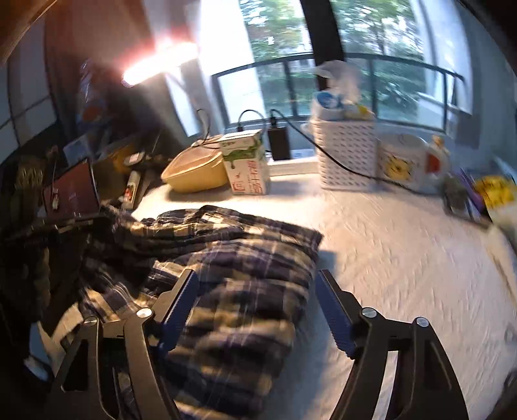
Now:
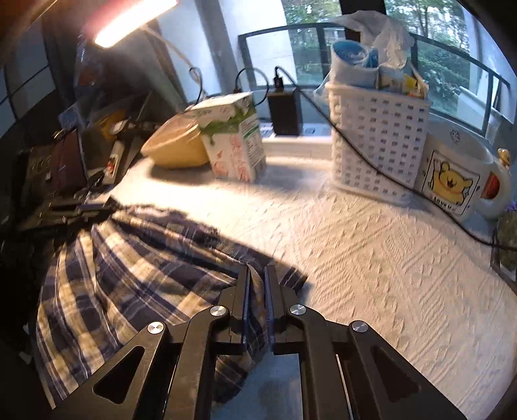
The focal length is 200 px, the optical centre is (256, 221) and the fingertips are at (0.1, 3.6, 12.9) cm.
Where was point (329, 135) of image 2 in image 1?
[314, 155]
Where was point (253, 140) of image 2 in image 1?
[263, 163]
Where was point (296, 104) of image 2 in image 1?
[287, 135]
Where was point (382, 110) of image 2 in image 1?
[347, 133]
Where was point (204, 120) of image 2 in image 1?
[227, 149]
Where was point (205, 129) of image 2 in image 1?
[228, 156]
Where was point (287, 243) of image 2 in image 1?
[302, 223]
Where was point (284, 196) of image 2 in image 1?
[290, 198]
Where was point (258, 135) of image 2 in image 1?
[265, 160]
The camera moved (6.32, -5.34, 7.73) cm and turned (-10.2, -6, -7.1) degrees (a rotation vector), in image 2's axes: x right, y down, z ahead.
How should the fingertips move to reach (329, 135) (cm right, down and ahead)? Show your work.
Match in image 1: (314, 155)
Lens distortion: too large to triangulate
Depth ≈ 24.5 cm
Right of the camera ≈ 10.2 cm
Down from the camera ≈ -12.0 cm
From the fingertips = (right, down, depth) − fingertips = (10.2, -12.0, 24.5) − (0.1, 3.6, 12.9) = (10.1, -15.6, 11.6) cm
Between the fingers? no
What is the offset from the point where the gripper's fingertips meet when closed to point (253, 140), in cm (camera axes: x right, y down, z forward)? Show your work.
Match in image 1: (263, 163)
Lens distortion: small
Without the rotation = (263, 163) rotated by (10.2, 6, 7.1) degrees = (295, 124)
Parallax in x = 295 − 253 = 42 px
Pixels from centre = 295 − 256 = 39 px
Depth = (focal length × move right − pixels from centre × move ahead) / parallax = (200 × 6.32 − 39 × 7.73) / 42 = (1264 − 301.47) / 42 = 962.53 / 42 = 22.9 cm
Right of the camera ≈ -0.3 cm
Down from the camera ≈ -9.8 cm
From the fingertips = (right, down, depth) − fingertips = (-0.3, -9.8, 22.9) − (0.1, 3.6, 12.9) = (-0.4, -13.4, 10.0) cm
Between the fingers? no
